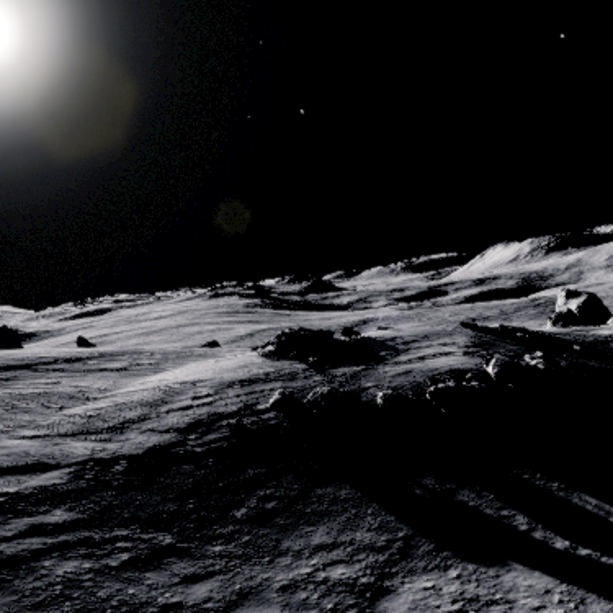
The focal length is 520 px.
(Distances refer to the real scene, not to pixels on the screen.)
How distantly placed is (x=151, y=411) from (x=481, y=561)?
12.6 metres

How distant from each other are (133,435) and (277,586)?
9.04 meters

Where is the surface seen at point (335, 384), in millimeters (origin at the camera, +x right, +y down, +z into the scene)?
(1037, 2750, 18850)

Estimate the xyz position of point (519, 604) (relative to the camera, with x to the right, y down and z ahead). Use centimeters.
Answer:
(335, 467, 870)

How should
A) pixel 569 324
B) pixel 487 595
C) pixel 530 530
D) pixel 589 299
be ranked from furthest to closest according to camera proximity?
pixel 589 299 → pixel 569 324 → pixel 530 530 → pixel 487 595

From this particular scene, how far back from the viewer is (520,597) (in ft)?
29.1

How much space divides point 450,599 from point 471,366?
437 inches

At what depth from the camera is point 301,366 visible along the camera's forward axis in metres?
21.8

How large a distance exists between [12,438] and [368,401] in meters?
11.4

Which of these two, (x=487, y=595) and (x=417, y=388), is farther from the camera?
(x=417, y=388)

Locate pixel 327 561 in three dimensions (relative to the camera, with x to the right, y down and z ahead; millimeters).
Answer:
(394, 4763, 10236)

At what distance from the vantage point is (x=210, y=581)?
9761mm

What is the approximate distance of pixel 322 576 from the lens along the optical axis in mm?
9783

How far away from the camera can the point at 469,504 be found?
1166 centimetres

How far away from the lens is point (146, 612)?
896 centimetres

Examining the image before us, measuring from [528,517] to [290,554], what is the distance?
4.91 m

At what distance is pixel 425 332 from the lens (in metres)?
27.5

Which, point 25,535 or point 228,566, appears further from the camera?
point 25,535

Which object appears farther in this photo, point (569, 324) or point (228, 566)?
point (569, 324)

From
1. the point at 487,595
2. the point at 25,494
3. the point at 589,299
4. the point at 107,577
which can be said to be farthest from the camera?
the point at 589,299

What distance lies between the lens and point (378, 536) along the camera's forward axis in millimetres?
10814

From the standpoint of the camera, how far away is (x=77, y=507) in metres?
12.6

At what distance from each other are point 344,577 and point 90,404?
545 inches
